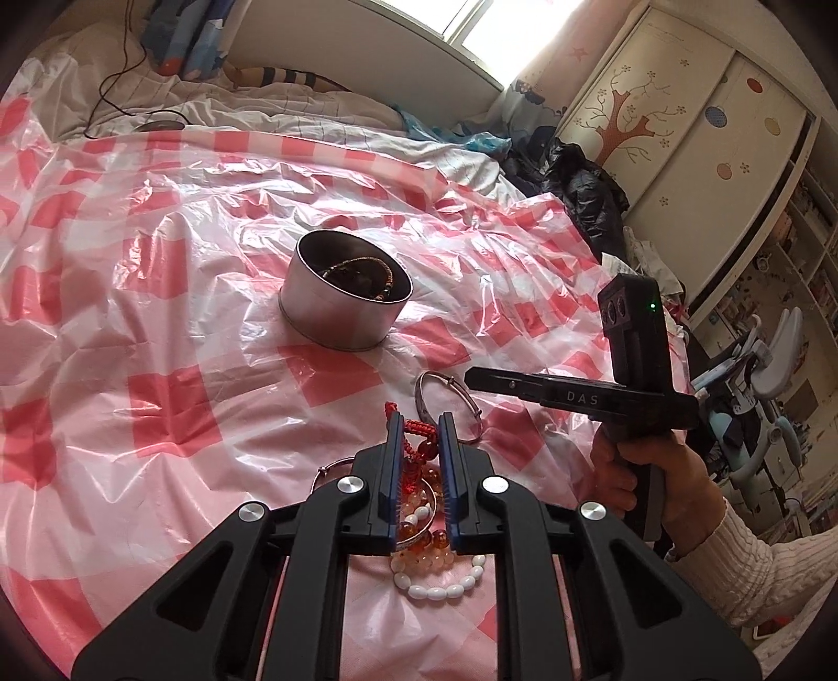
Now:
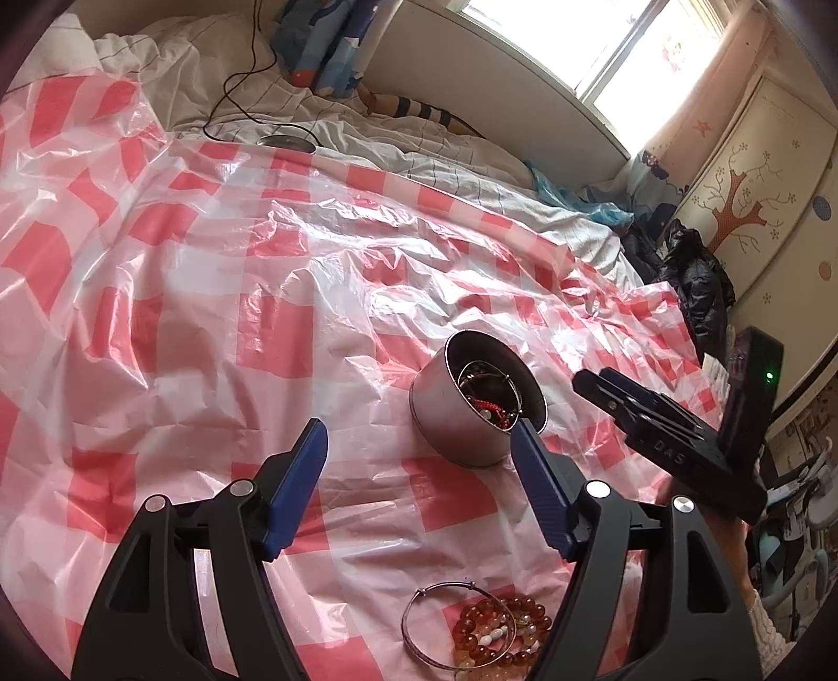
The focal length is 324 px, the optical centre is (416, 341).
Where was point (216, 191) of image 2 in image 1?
[99, 178]
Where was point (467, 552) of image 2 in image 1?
[362, 427]
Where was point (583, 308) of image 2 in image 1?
[460, 222]
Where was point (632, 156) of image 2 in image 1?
[505, 87]
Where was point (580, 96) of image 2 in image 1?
[448, 38]
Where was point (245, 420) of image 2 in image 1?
[134, 335]
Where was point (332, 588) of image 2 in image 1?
[230, 477]
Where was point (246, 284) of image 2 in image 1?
[128, 233]
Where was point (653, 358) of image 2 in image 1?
[544, 257]
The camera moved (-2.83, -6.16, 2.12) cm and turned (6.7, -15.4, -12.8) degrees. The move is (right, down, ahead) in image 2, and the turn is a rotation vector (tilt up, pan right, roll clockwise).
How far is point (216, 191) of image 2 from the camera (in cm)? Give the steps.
Match in image 1: (99, 178)
Lens distortion: too large to triangulate
Estimated depth ≈ 27.3 cm
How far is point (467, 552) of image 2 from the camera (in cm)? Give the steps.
Match in image 1: (362, 427)
Lens distortion: too large to triangulate
Estimated depth ≈ 17.3 cm
